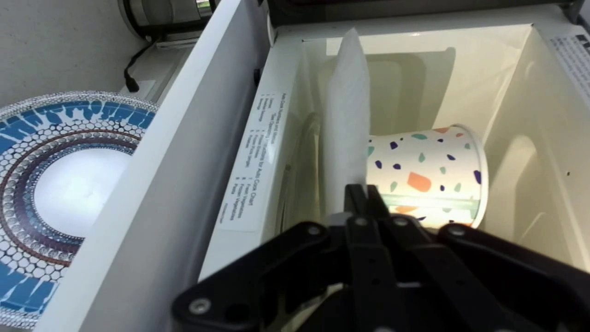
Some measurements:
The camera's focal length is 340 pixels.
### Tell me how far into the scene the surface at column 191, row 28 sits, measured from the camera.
Approximately 0.875 m.

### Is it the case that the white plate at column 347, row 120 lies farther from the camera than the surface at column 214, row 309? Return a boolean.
True

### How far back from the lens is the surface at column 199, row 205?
Approximately 0.210 m.

